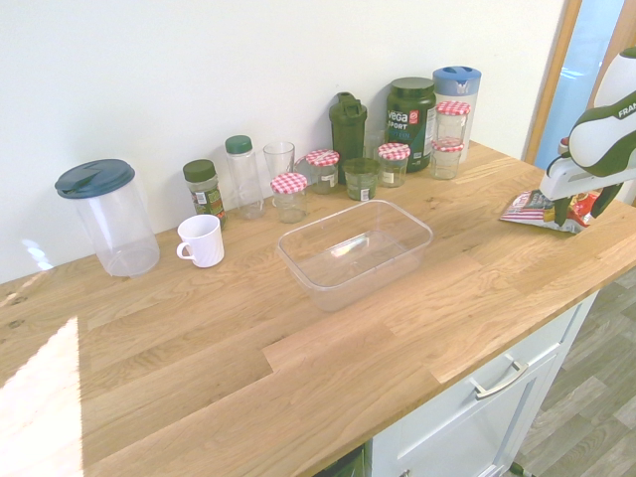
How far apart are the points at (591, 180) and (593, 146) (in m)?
0.210
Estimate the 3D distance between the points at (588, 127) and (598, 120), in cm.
1.7
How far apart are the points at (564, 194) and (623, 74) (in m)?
0.221
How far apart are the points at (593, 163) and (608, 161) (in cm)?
2.0
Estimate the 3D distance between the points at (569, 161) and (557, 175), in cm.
3.1
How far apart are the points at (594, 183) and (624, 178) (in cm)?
5.8
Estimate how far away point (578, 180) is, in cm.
70.5
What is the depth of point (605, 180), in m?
0.717
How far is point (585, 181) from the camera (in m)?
0.710
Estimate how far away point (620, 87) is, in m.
0.580
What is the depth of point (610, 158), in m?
0.525
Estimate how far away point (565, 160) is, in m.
0.686
